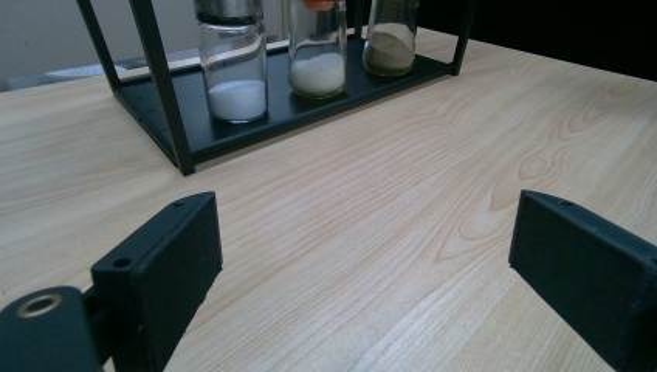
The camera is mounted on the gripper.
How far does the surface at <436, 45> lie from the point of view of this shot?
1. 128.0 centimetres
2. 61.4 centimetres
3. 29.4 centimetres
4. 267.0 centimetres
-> 2
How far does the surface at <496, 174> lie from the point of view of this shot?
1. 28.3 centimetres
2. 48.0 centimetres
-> 1
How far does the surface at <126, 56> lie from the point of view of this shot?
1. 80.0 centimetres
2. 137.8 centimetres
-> 2
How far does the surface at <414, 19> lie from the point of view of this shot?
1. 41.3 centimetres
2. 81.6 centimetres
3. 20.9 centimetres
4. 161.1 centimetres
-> 1
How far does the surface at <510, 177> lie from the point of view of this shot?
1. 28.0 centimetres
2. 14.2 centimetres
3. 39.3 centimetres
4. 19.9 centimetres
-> 1
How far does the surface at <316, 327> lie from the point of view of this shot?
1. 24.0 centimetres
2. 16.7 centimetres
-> 2
